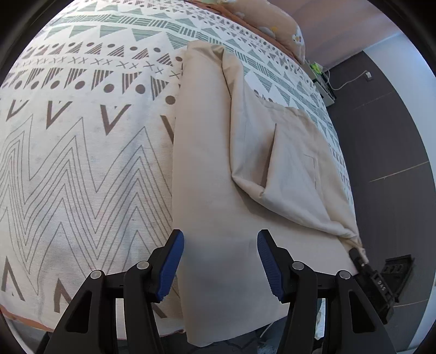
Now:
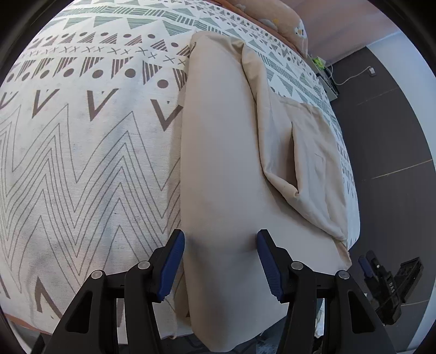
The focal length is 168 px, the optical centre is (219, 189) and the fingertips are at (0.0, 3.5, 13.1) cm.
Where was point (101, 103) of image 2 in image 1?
[115, 117]
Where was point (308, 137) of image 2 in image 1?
[295, 139]
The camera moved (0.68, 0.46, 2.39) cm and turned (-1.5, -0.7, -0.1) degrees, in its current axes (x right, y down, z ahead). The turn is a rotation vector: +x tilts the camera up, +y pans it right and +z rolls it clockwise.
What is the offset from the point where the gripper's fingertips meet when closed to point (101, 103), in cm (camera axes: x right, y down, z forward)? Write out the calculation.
In image 1: (115, 117)
Lens distortion: too large to triangulate
Depth ≈ 12.0 cm
Right of the camera ≈ -11.7 cm
Down from the camera ≈ -8.6 cm
From the fingertips = (right, down, depth) − fingertips = (-11.7, -8.6, 12.0) − (0.0, 3.5, 13.1) = (-11.7, -12.1, -1.1) cm
If I closed now, would that point be between the fingertips? no
